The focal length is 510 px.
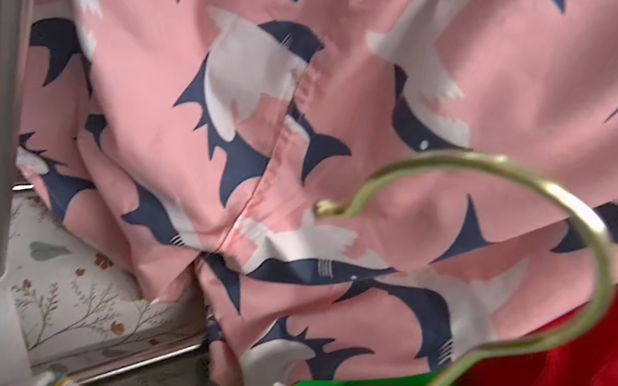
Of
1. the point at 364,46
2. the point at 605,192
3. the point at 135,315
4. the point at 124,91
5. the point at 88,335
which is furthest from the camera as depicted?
the point at 135,315

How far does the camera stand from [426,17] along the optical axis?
26.0cm

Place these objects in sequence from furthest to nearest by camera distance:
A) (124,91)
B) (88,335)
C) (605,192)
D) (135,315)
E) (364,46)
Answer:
1. (135,315)
2. (88,335)
3. (124,91)
4. (364,46)
5. (605,192)

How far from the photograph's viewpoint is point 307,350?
0.350m

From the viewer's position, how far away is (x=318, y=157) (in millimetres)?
322

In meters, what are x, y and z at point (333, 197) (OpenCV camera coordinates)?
(0.013, 0.004, 0.319)

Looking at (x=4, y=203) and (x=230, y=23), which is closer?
(x=4, y=203)

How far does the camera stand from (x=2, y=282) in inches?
11.93

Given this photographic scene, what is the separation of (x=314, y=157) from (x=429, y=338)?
12.6cm

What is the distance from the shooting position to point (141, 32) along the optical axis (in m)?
0.302

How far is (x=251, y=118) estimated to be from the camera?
32.7 cm

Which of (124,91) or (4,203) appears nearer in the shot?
(4,203)

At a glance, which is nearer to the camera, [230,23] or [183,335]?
[230,23]

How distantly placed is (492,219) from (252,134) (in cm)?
15.1

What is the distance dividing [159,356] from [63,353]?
7.2cm

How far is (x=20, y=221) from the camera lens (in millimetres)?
391

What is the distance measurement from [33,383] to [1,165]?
128 mm

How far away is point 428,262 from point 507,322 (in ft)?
0.172

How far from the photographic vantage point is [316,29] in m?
0.292

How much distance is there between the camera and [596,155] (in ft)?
0.799

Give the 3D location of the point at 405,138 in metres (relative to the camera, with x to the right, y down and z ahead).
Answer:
(0.047, -0.025, 0.271)

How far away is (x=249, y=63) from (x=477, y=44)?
133 mm

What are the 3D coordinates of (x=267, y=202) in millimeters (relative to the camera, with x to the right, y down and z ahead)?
(-29, 7, 335)
